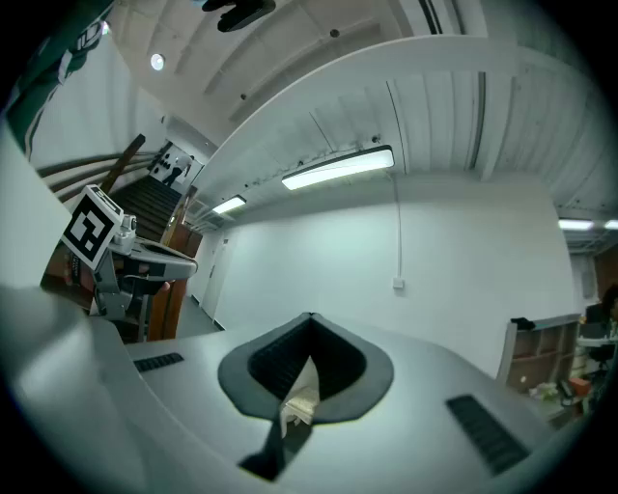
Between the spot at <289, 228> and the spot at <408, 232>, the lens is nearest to the spot at <408, 232>.
